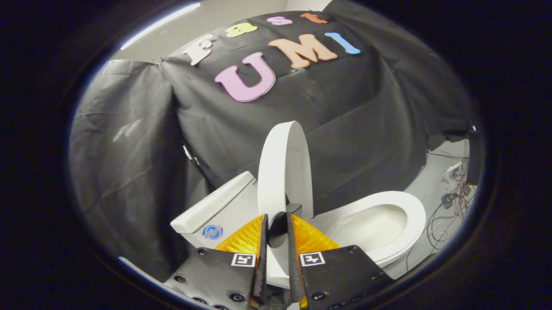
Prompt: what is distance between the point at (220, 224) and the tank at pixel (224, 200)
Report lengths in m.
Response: about 0.070 m

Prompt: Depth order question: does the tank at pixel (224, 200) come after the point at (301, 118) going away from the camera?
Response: no

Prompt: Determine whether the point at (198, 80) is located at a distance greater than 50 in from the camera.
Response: no

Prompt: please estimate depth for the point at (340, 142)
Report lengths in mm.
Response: about 641 mm

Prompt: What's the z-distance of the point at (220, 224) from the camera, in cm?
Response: about 27.9 cm

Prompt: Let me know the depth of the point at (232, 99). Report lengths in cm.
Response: about 62.1 cm

